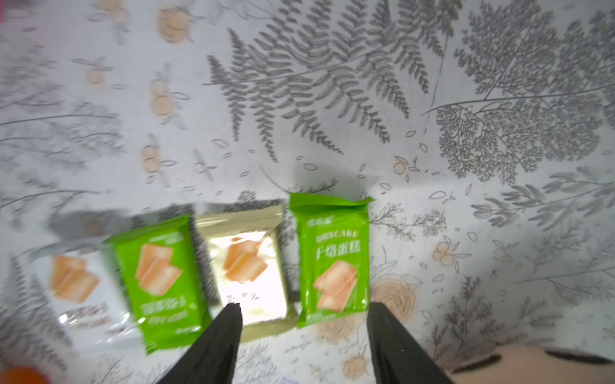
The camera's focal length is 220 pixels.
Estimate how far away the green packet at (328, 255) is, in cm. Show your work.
True size ≈ 7.4 cm
Endpoints: (326, 319), (331, 197)
Size in the image = sqrt((331 - 326)^2 + (319 - 197)^2) = 122 px
Distance = focal length * true size / size in the image = 220 * 7.4 / 122 = 13.3 cm
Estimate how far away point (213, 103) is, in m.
0.135
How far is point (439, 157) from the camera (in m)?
0.141
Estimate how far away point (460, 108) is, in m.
0.136
